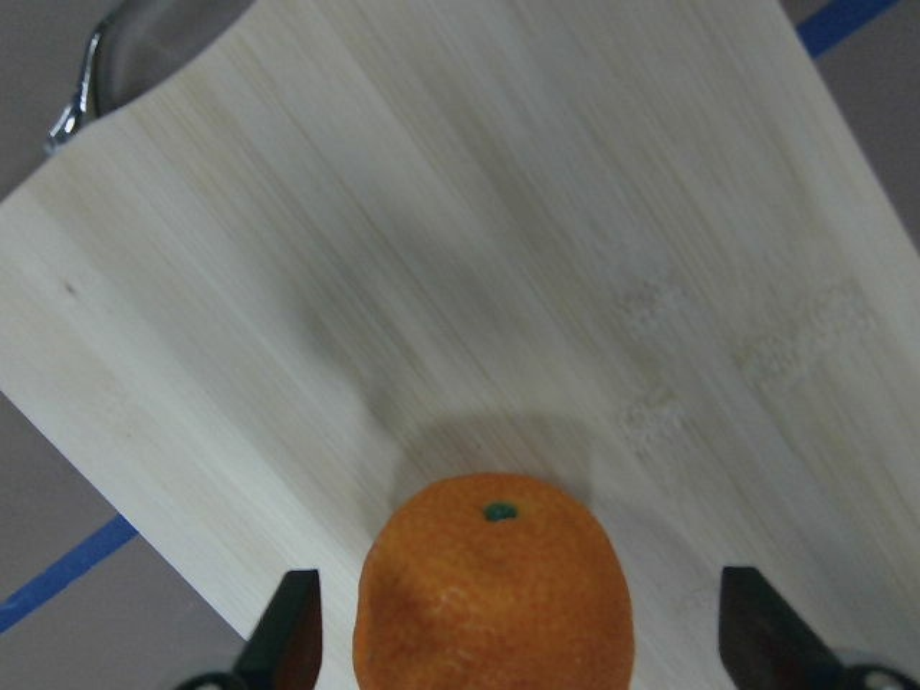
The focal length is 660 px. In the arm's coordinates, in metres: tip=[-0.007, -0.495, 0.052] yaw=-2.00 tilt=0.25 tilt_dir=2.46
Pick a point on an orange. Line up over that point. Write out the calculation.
Orange: pixel (493, 582)
Going straight down, the gripper lands at: (515, 586)
Offset right in the picture ≈ -0.005 m
Offset up in the picture ≈ 0.013 m
Picture right, in the arm's axes = (cos(yaw), sin(yaw)) = (cos(-2.00), sin(-2.00)) = (-0.416, -0.909)
Picture up, in the arm's axes = (-sin(yaw), cos(yaw)) = (0.909, -0.416)
Move = offset right × picture right + offset up × picture up = -0.005 × (-0.416, -0.909) + 0.013 × (0.909, -0.416) = (0.014, -0.001) m
Goal = tip + move = (-0.007, -0.495) + (0.014, -0.001) = (0.007, -0.496) m
Distance to move = √(0.014² + (-0.001)²) = 0.014 m
Lined up already (within 0.02 m)? 0.014 < 0.02, so yes
